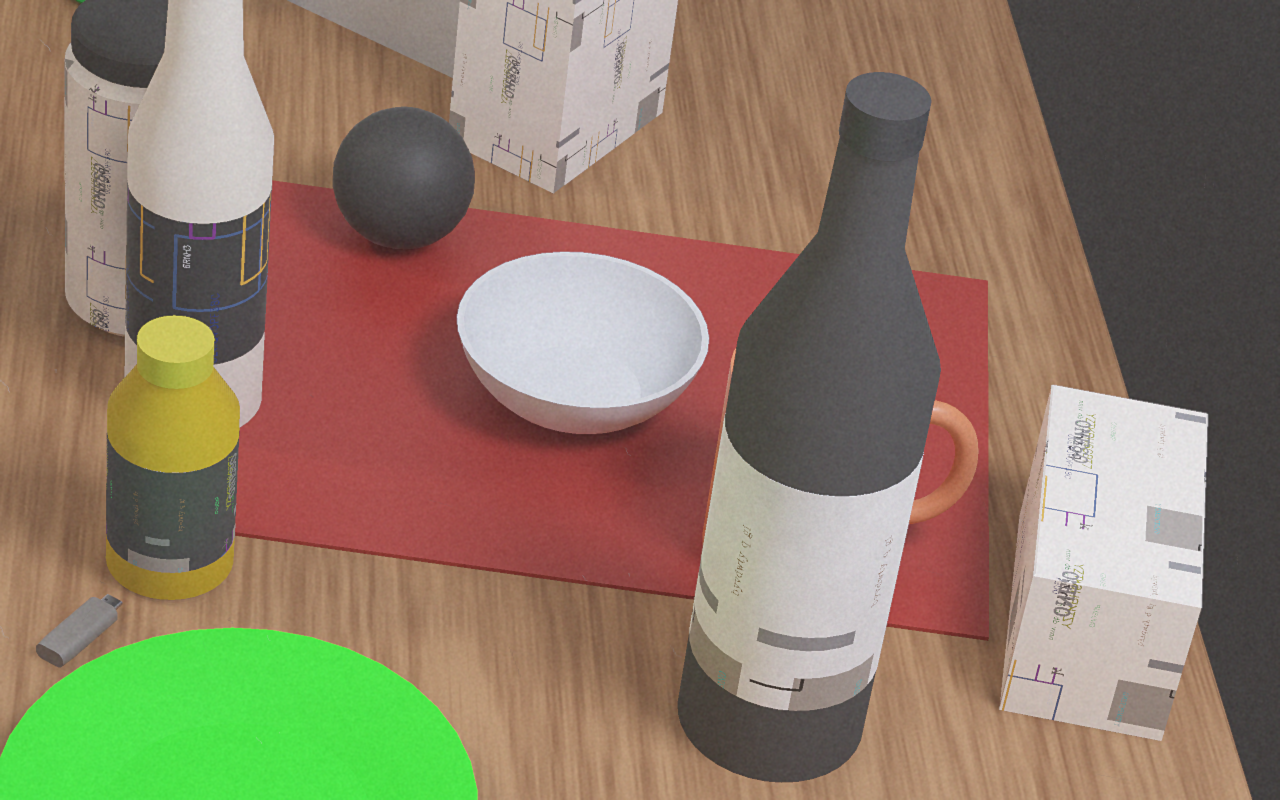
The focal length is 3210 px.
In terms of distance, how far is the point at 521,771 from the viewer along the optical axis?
1262 millimetres

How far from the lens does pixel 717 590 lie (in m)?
1.234

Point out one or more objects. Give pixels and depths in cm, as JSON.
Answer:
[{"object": "bottle", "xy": [172, 465], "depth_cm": 126.8}, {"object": "plug", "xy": [78, 630], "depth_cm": 128.4}]

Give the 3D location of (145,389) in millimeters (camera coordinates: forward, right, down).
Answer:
(1262, -194, -4)

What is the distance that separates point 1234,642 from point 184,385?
38.89 inches

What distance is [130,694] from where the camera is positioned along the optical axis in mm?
1254

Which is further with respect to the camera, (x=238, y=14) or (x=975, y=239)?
(x=975, y=239)

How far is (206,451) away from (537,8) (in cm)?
34.3

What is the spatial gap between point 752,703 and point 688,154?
1.423 ft

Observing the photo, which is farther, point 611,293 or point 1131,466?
point 611,293

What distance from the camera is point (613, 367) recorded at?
4.784 ft

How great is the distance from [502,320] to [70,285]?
194 mm

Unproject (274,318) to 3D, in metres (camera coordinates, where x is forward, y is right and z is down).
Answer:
(1.465, -0.167, -0.037)

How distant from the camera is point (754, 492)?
1.192 metres

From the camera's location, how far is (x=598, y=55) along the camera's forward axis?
5.068 feet

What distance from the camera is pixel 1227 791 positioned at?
4.257 feet

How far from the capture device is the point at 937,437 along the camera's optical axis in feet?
4.762

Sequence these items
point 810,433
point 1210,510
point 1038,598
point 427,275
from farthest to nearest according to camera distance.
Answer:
1. point 1210,510
2. point 427,275
3. point 1038,598
4. point 810,433
